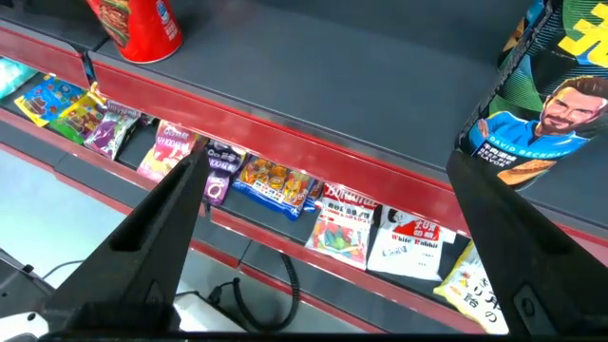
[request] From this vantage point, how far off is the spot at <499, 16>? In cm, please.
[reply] It's 33.6 centimeters away.
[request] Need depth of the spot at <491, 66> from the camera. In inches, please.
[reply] Roughly 11.8 inches.
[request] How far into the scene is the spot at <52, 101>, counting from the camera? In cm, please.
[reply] The depth is 82.4 centimeters.
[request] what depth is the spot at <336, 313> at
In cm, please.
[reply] Maybe 96.6 centimeters.
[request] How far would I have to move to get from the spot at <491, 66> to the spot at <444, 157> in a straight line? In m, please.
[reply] It comes to 0.124 meters.
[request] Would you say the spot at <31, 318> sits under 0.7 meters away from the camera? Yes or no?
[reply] yes
